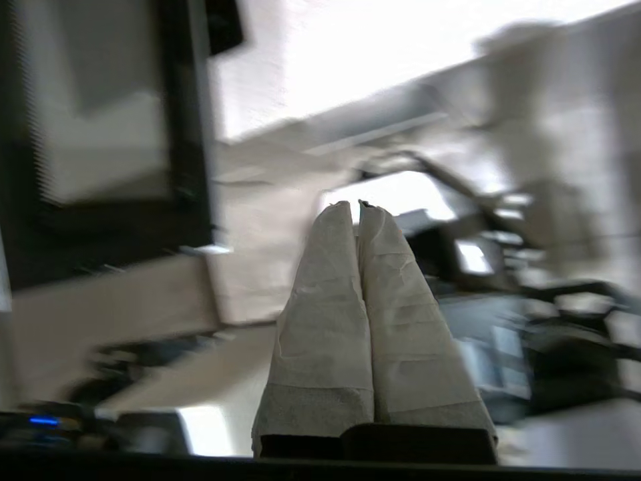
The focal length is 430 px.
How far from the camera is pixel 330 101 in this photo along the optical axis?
0.486 m

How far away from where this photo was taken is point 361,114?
0.477 meters

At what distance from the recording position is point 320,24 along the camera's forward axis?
1.538 feet

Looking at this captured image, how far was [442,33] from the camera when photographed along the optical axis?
0.422 metres

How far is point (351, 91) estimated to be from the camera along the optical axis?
47.3 cm

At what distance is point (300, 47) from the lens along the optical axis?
0.484m

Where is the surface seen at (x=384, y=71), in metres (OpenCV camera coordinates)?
(0.066, -0.179, 0.453)

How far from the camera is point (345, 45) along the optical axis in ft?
1.521

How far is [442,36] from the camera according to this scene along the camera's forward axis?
0.423 metres

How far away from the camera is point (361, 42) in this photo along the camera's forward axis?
455 millimetres

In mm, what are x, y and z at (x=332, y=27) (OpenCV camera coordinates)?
(12, -231, 464)

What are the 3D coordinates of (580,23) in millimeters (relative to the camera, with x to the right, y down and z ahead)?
(227, -190, 375)
